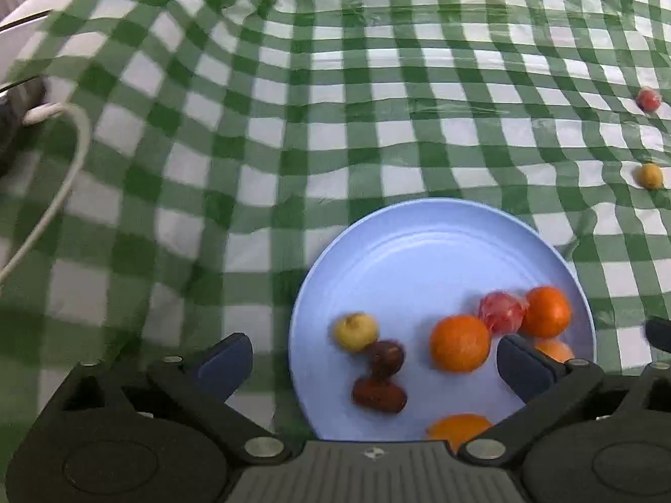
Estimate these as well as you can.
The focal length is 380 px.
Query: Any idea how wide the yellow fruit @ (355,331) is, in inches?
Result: 1.0
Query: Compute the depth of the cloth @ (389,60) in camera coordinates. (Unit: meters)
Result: 0.379
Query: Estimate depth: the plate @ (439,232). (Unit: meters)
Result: 0.269
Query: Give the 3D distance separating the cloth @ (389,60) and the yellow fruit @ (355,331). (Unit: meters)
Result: 0.300
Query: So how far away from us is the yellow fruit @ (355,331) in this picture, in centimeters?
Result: 22.1
